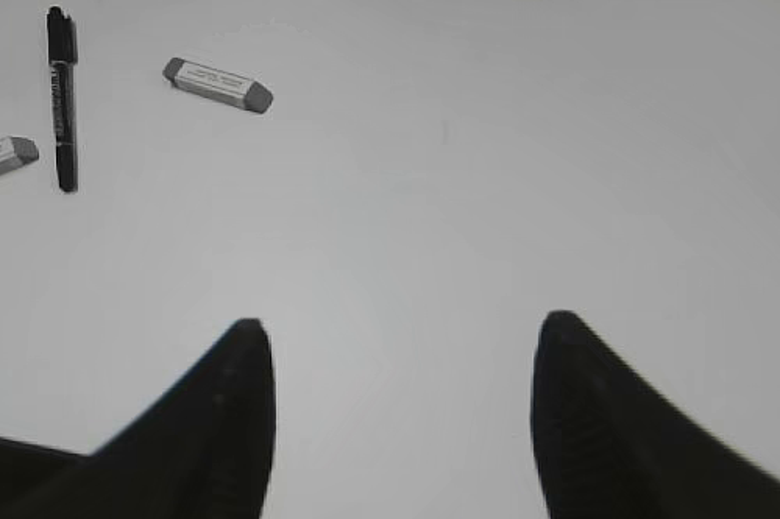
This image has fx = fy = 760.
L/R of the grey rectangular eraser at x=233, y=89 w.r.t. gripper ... Left.
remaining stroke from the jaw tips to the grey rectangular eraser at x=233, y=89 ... 34 cm.
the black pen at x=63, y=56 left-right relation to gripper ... Left.
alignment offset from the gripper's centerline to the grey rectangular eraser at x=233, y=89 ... 10 cm left, 4 cm down.
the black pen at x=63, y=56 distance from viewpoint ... 46 cm.
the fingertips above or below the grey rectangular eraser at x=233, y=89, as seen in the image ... Below.
